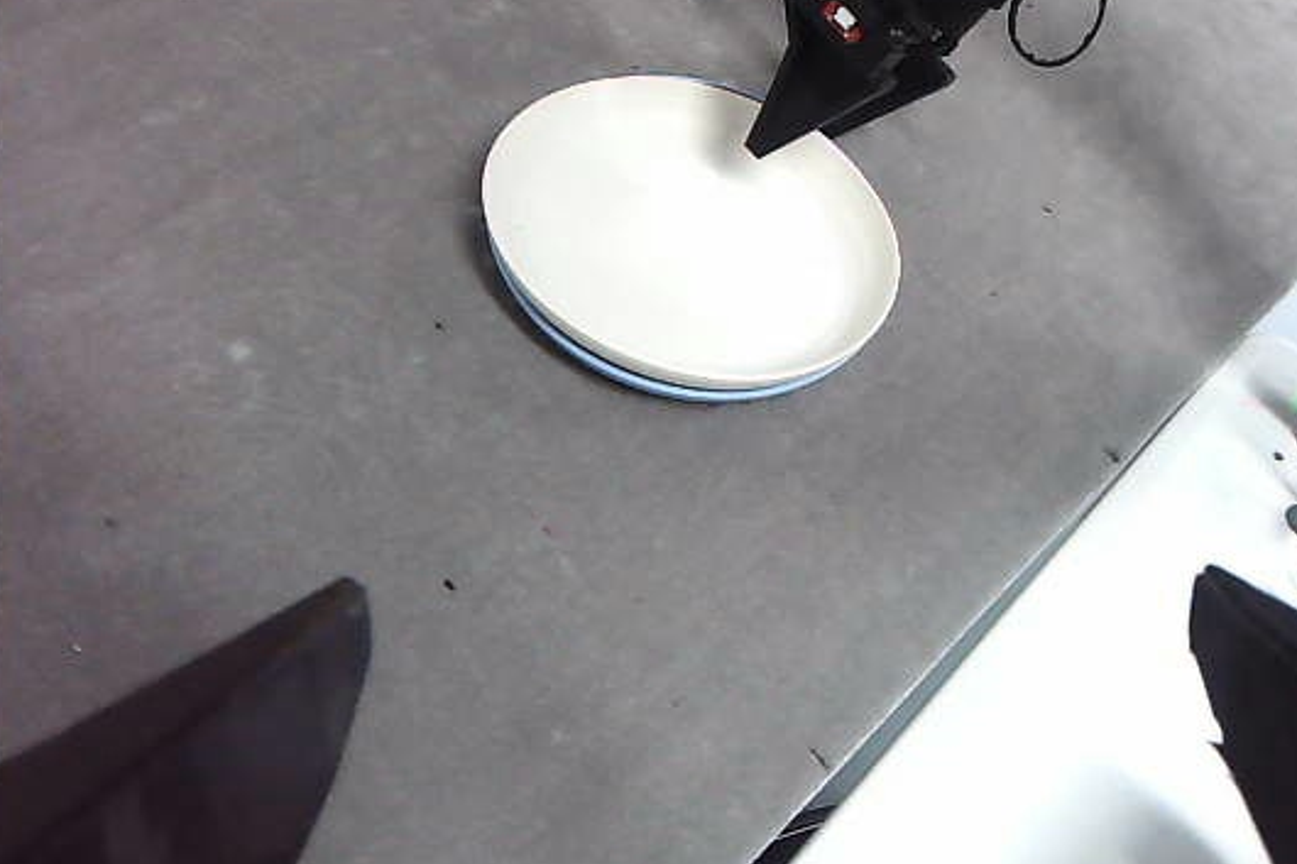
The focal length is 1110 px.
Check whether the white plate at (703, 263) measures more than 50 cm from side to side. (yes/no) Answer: No
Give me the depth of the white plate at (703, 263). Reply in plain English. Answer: It's about 54.4 cm away.
